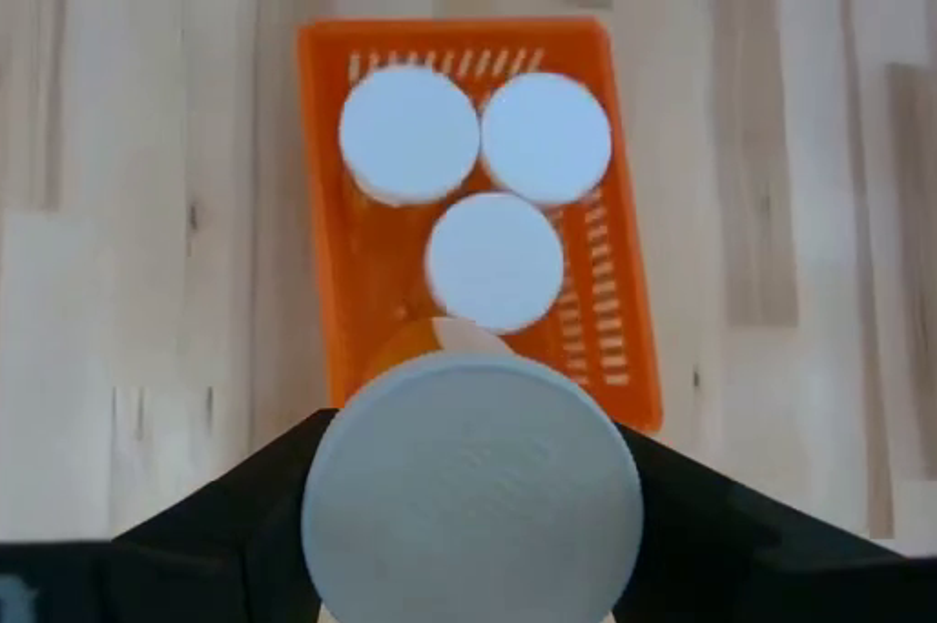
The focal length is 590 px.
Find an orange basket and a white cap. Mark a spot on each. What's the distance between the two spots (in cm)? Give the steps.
Orange basket: at (591, 339), depth ≈ 23.6 cm
White cap: at (494, 261), depth ≈ 18.8 cm
Difference in the image plane ≈ 5.2 cm
Depth difference = 23.6 − 18.8 = 4.8 cm
Total distance = √(difference in the image plane² + depth difference²) = √(5.2² + 4.8²) = 7.1 cm
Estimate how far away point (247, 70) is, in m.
0.253
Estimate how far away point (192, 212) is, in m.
0.244
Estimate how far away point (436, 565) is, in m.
0.077
